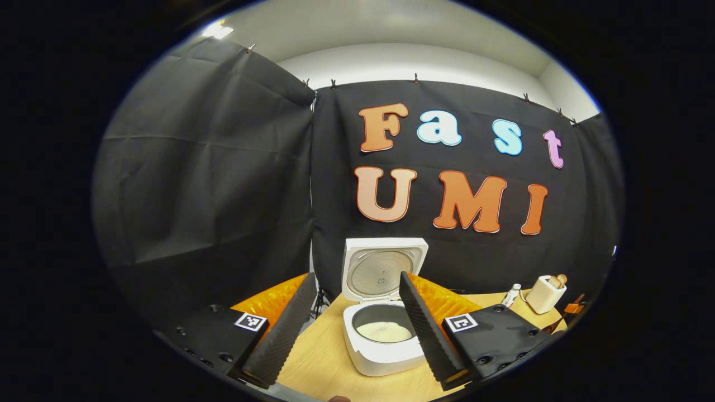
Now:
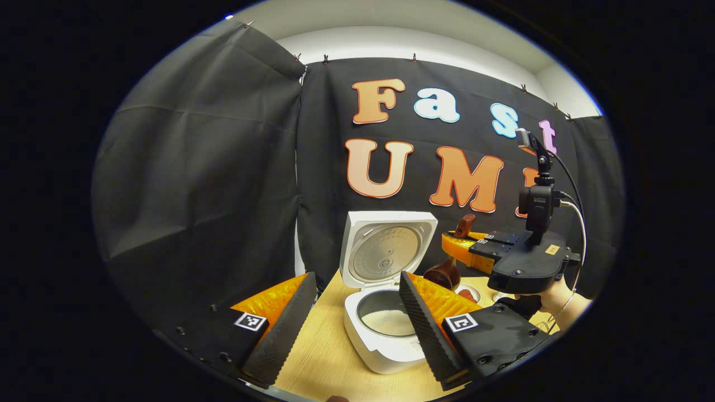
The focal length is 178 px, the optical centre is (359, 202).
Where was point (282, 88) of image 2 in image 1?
[294, 117]
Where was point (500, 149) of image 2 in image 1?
[503, 168]
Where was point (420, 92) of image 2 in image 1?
[422, 116]
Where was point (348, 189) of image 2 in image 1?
[358, 214]
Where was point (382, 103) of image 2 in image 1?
[387, 129]
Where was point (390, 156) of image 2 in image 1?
[395, 183]
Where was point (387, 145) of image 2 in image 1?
[393, 172]
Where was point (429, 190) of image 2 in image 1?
[433, 214]
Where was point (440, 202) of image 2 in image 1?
[443, 225]
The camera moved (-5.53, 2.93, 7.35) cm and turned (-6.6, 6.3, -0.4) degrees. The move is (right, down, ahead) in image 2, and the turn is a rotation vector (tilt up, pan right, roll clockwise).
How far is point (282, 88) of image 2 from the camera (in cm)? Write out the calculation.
Match in image 1: (294, 117)
Lens distortion: too large to triangulate
Estimated depth ≈ 68.1 cm
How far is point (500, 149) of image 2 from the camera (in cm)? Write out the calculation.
Match in image 1: (503, 168)
Lens distortion: too large to triangulate
Estimated depth ≈ 64.3 cm
